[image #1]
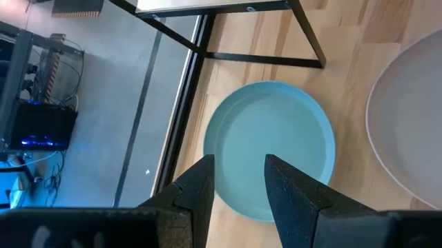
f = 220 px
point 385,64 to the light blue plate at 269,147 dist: 167 mm.
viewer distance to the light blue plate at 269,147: 310 mm.
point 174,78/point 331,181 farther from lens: Point 174,78.
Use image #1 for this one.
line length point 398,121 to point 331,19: 151 mm.
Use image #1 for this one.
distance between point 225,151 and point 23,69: 3061 mm.
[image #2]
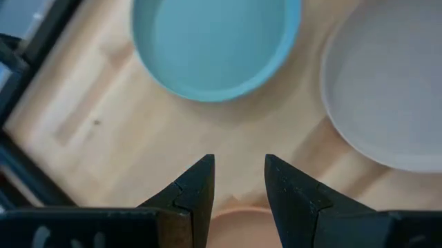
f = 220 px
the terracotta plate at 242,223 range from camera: 270 mm.
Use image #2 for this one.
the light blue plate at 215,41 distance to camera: 257 mm.
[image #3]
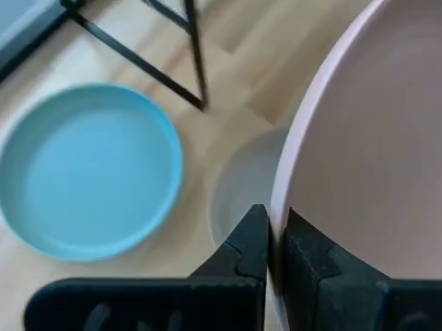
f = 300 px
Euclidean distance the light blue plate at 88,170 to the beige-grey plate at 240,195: 166 mm.
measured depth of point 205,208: 323 mm.
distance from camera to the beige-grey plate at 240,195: 325 mm.
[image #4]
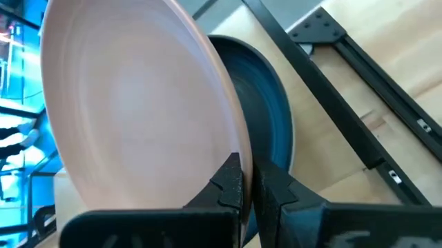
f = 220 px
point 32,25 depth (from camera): 2952 mm.
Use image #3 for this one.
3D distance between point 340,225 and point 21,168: 334 mm.
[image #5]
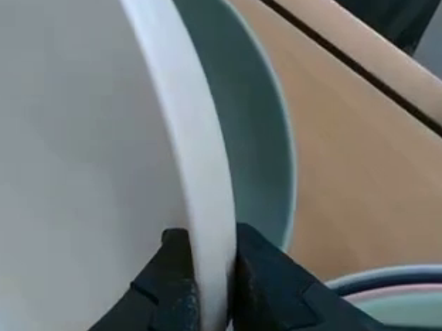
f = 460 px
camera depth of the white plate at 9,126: 159 mm.
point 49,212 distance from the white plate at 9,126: 35 mm.
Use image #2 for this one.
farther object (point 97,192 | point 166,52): Point 97,192.
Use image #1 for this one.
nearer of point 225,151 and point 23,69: Point 225,151.
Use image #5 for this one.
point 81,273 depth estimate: 155 mm.
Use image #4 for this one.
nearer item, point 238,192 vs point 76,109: Point 238,192.
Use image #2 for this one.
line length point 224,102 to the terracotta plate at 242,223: 149 mm.
